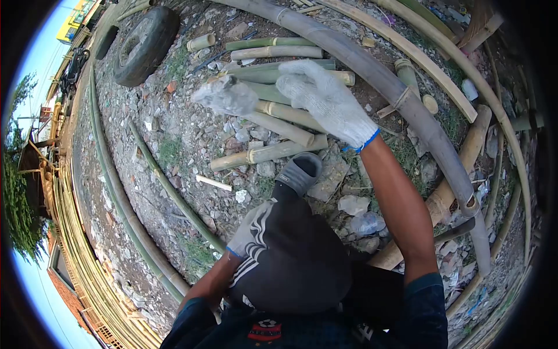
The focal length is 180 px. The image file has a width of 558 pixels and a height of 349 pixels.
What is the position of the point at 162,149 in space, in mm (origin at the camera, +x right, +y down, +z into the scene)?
(-535, -107, 715)

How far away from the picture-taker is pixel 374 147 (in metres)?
0.22

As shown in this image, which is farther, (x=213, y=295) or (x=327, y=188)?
(x=327, y=188)

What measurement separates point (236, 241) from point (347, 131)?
1.046 feet

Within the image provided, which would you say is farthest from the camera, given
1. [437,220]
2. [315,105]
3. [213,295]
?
[437,220]

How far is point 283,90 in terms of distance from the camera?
0.20 metres

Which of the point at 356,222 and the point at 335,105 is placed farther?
the point at 356,222

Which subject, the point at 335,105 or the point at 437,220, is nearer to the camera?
the point at 335,105

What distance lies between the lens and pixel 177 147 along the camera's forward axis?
70.5cm

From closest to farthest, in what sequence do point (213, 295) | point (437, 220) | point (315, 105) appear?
point (315, 105) < point (213, 295) < point (437, 220)

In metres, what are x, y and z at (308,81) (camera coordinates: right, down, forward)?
(0.053, -0.150, 0.266)

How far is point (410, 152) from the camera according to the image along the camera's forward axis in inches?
18.39

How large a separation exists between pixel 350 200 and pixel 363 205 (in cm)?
6.8

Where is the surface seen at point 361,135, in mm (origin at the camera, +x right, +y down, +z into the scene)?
(113, -49, 217)

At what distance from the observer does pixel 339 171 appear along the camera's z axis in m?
0.53

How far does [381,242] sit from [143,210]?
1155mm

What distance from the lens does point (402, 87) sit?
0.33 m

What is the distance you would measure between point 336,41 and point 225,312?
73.5cm

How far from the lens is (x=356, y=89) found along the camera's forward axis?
49.7 cm

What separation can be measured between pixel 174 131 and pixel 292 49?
604 mm

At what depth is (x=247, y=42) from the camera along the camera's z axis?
0.56 metres

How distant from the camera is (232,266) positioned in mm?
349

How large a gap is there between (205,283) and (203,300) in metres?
0.04
